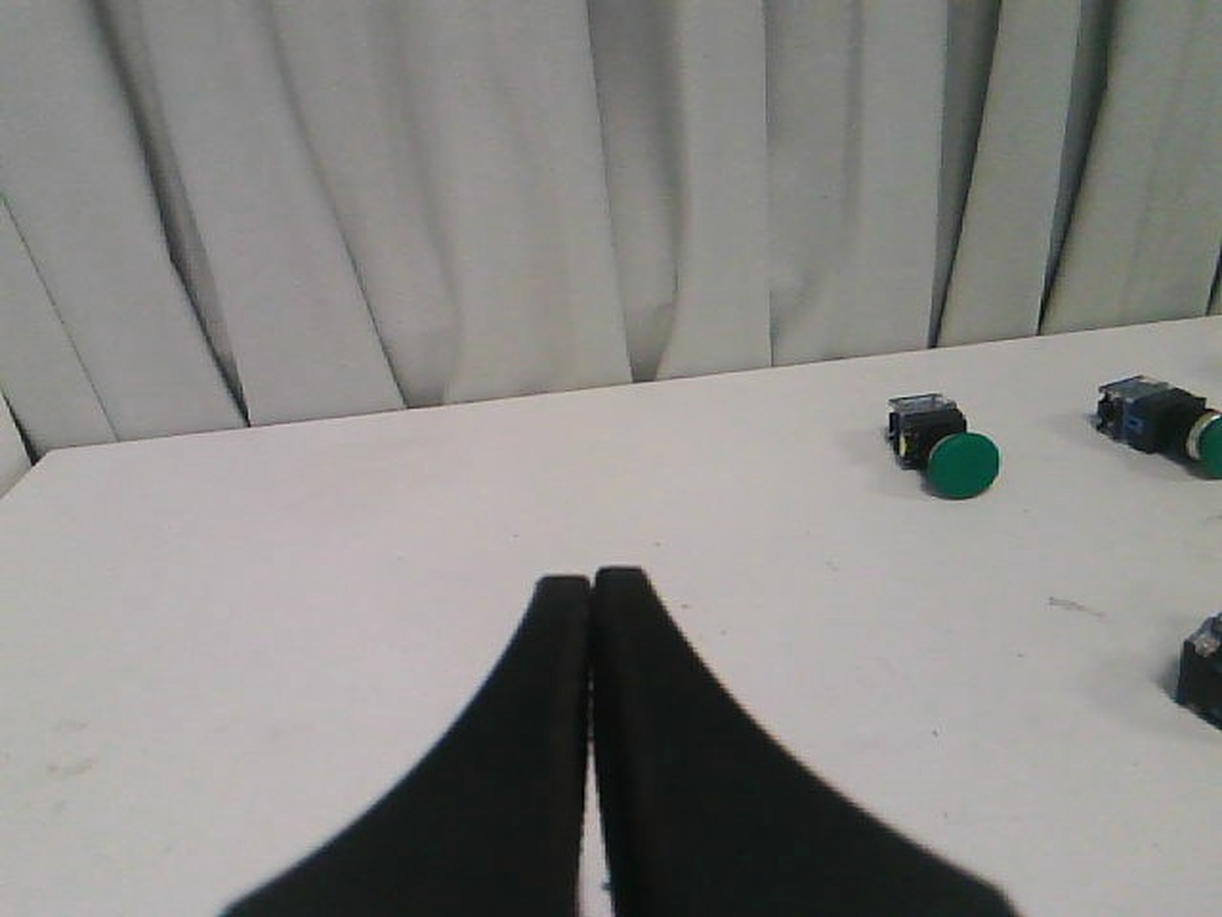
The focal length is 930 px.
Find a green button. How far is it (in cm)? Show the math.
Position in the image: (965, 459)
Endpoints: (928, 465), (999, 465)
Size in the image = 999 − 928 = 71 px
Real size ≈ 3.6 cm
Distance from the camera = focal length × real size / size in the image = 930 × 3.6 / 71 = 47.2 cm
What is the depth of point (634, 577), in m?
0.118
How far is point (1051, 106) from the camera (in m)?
0.596
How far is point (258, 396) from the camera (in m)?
0.658
